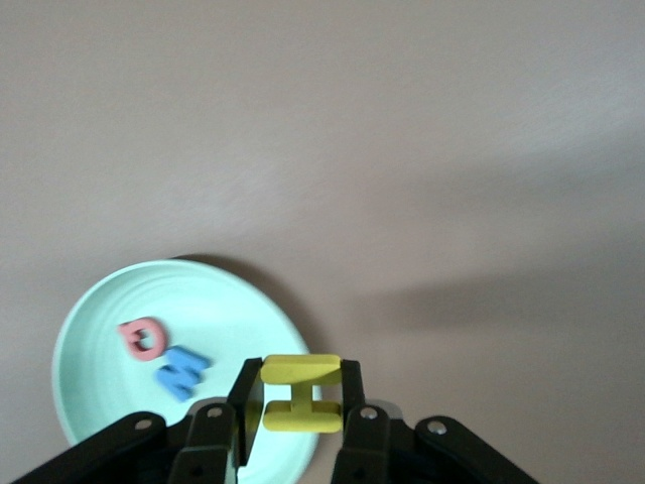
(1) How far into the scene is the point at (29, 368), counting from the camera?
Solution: 324 mm
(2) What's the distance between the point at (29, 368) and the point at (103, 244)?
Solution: 131 mm
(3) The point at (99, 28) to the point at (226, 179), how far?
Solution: 141 mm
